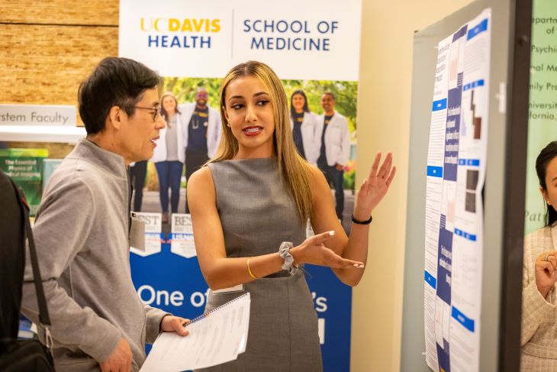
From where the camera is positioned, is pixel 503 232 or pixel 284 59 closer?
pixel 503 232

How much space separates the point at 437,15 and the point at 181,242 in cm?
218

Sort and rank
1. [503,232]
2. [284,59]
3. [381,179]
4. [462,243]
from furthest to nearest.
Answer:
[284,59]
[381,179]
[462,243]
[503,232]

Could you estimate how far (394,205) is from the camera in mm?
3770

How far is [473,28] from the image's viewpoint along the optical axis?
1.48m

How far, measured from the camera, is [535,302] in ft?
7.20

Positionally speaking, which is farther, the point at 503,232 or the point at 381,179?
the point at 381,179

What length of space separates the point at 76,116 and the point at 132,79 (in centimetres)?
219

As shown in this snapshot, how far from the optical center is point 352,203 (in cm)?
332

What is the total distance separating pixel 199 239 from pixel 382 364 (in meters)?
2.30

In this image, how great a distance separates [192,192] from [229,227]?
0.62 feet

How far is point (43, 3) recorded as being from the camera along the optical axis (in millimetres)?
3686

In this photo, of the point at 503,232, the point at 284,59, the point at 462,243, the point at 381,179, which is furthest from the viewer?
the point at 284,59

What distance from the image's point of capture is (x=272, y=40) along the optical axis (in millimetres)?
3305

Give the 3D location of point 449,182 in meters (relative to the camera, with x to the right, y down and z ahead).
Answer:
(0.50, -0.01, 1.68)

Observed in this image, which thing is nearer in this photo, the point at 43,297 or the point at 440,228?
the point at 43,297

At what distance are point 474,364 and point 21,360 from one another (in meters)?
1.06

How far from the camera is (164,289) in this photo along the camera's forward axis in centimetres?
336

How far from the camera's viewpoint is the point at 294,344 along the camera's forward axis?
79.7 inches

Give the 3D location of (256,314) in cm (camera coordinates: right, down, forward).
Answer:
(-8, 45, 202)

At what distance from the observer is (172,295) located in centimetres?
336

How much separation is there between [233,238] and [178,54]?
1.66 meters

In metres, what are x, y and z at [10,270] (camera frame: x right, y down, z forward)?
(-0.59, 0.18, 1.27)
